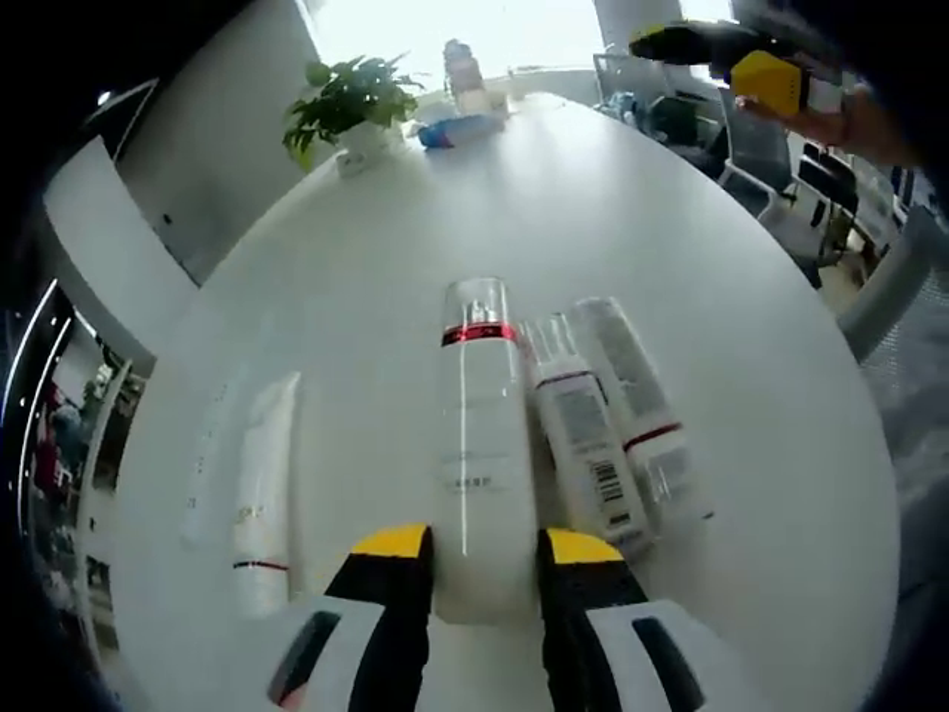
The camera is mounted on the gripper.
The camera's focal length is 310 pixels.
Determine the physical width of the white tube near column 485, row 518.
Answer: Around 3.1 cm
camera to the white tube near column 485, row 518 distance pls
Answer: Around 9.4 cm
